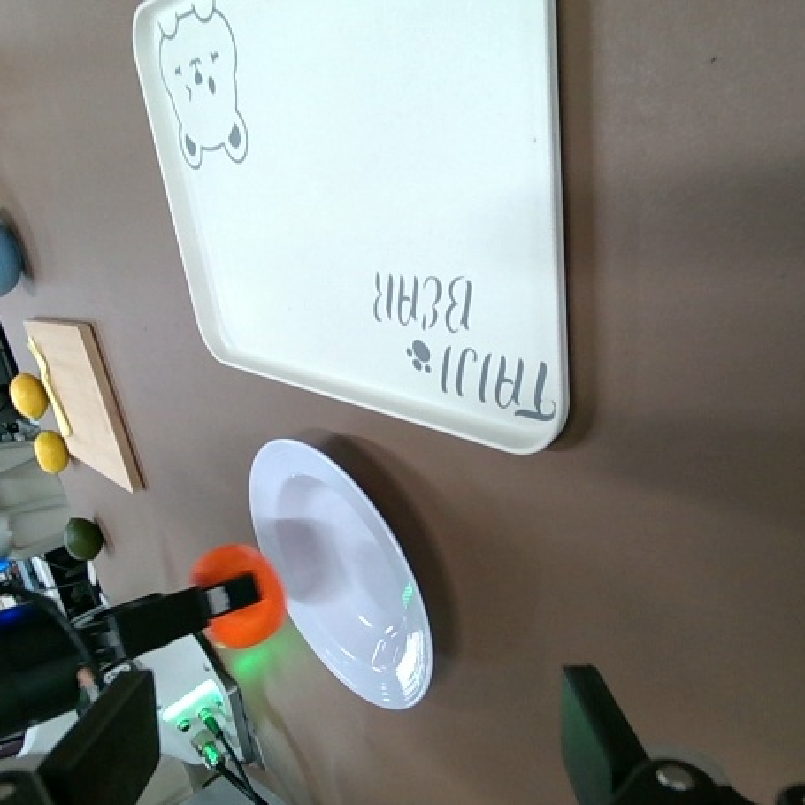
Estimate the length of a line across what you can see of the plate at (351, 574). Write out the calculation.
Physical size ~ 21.3 cm
Edge pixels: (282, 440), (403, 708)
Size in the image = sqrt((403 - 282)**2 + (708 - 440)**2) = 294 px
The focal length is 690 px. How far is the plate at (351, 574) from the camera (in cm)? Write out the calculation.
Depth = focal length * physical size / size in the image = 690 * 21.3 / 294 = 50.0 cm
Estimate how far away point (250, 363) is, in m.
0.55
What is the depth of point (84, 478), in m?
1.25
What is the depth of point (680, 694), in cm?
33.2
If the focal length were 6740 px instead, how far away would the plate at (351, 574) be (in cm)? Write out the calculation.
Depth = focal length * physical size / size in the image = 6740 * 21.3 / 294 = 488.3 cm
